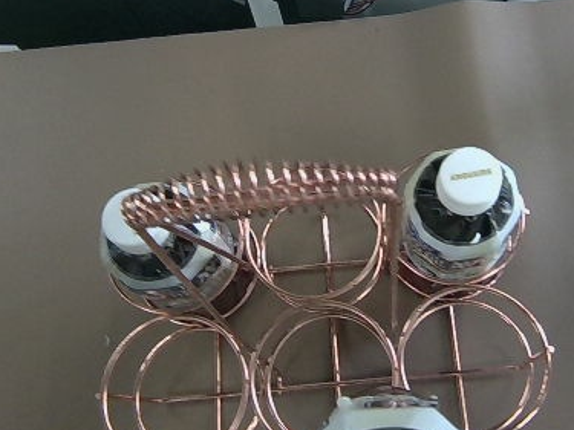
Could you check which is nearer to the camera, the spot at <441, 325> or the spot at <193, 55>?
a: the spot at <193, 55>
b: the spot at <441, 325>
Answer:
b: the spot at <441, 325>
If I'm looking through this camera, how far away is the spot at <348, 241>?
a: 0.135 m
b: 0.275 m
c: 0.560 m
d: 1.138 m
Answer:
c: 0.560 m
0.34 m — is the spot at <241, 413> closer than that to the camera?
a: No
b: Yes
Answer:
a: No
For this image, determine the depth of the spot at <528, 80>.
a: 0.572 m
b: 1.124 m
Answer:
a: 0.572 m
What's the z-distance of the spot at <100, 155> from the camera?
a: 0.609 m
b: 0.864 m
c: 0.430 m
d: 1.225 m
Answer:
a: 0.609 m
